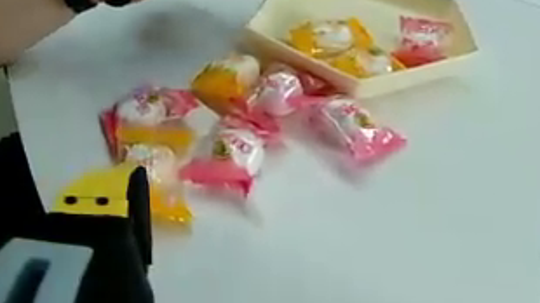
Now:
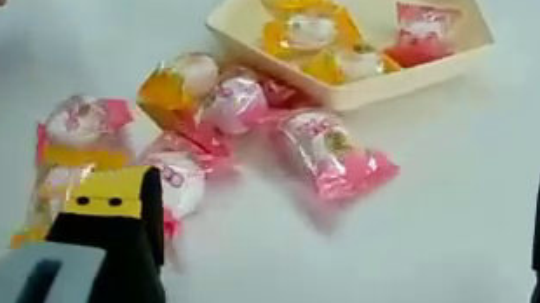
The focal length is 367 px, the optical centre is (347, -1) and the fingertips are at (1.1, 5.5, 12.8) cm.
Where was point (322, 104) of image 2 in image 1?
[347, 93]
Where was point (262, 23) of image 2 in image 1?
[289, 29]
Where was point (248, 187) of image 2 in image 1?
[295, 154]
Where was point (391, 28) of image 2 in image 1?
[395, 36]
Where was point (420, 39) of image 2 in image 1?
[420, 45]
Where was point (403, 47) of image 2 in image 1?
[406, 52]
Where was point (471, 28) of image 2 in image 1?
[460, 38]
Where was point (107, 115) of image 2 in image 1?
[173, 102]
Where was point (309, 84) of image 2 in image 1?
[338, 77]
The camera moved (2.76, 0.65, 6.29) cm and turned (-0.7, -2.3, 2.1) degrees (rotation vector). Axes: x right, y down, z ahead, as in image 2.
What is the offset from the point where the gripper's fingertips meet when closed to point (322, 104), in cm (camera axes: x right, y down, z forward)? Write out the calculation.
In image 1: (347, 93)
Lens distortion: small
Without the rotation = (347, 93) rotated by (0.7, 2.3, -2.1) degrees = (365, 88)
Shift in x = 365 - 322 = 43 px
Pixels from centre = 365 - 347 = 18 px
Depth = (focal length * move right - pixels from centre * move ahead) / shift = (367 * 2.76 - 18 * 6.29) / 43 = (1012.92 - 113.22) / 43 = 899.7 / 43 = 20.9 cm
Right of the camera ≈ -1.4 cm
Down from the camera ≈ 6.2 cm
From the fingertips = (right, down, depth) - fingertips = (-1.4, 6.2, 20.9) - (1.1, 5.5, 12.8) = (-2.5, 0.7, 8.1) cm
Between the fingers? no
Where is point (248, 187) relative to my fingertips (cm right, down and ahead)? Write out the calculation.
In image 1: (295, 154)
Lens distortion: too large to triangulate
Estimated depth ≈ 15.8 cm
Right of the camera ≈ -4.8 cm
Down from the camera ≈ 9.2 cm
From the fingertips = (right, down, depth) - fingertips = (-4.8, 9.2, 15.8) - (1.1, 5.5, 12.8) = (-5.9, 3.7, 3.0) cm
Between the fingers? no
